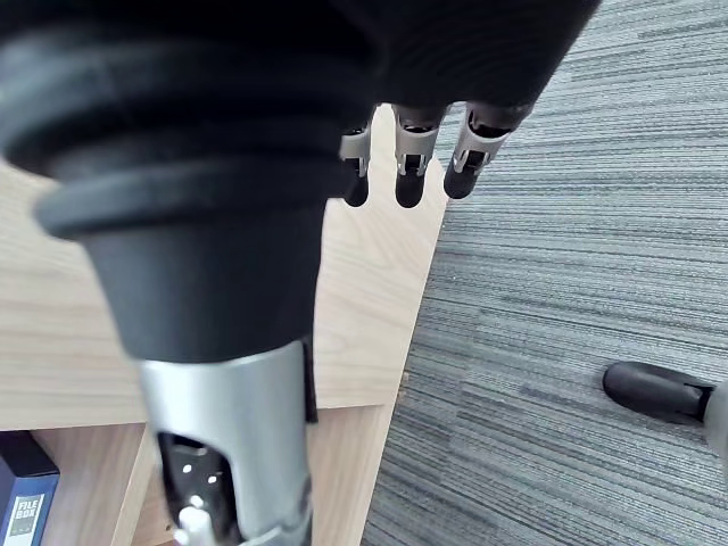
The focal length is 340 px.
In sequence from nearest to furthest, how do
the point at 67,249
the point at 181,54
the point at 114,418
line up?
the point at 181,54 < the point at 67,249 < the point at 114,418

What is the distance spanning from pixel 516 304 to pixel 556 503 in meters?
0.306

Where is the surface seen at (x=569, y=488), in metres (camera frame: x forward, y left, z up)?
(0.500, -0.316, -0.297)

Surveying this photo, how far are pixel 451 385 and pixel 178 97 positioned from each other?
2.115ft

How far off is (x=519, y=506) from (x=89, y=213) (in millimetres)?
661

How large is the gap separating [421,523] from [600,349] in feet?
1.360

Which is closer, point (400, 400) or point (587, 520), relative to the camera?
point (587, 520)

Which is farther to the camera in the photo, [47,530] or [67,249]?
[47,530]

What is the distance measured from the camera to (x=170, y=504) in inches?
2.49

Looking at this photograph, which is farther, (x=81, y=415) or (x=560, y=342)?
(x=560, y=342)

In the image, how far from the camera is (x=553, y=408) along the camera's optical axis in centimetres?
53.4

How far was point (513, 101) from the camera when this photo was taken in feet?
0.281

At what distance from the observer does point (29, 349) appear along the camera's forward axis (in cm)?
19.4

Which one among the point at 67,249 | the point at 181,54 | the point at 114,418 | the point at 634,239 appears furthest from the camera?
the point at 634,239

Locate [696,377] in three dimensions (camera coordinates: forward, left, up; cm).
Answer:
(45.4, -46.3, -12.2)

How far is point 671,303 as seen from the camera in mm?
487

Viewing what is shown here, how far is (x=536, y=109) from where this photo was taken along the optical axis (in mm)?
659

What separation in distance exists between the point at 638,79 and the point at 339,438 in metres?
0.828

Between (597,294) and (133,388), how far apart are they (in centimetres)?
61.9

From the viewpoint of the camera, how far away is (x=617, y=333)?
51.3cm

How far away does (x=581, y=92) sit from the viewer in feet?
2.031

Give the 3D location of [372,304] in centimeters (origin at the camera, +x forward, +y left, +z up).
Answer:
(52.1, -2.7, -2.6)

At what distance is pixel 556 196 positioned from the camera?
603 millimetres
